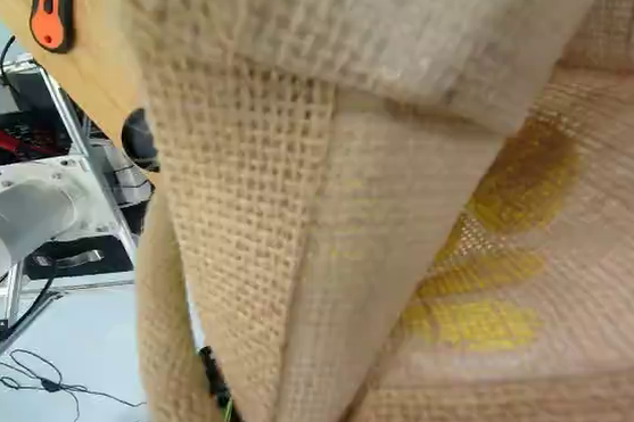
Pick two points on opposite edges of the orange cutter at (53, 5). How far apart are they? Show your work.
Physical size ≈ 4.7 cm
Endpoints: (32, 5), (73, 5)
Size in pixels = 73 − 32 = 41 px
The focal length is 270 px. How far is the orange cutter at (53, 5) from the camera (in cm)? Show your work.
Depth = focal length × physical size ÷ size in pixels = 270 × 4.7 ÷ 41 = 31.0 cm
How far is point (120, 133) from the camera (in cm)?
39.7
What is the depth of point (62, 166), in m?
0.544
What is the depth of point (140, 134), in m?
0.387
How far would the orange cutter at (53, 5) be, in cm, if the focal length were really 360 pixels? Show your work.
Depth = focal length × physical size ÷ size in pixels = 360 × 4.7 ÷ 41 = 41.3 cm
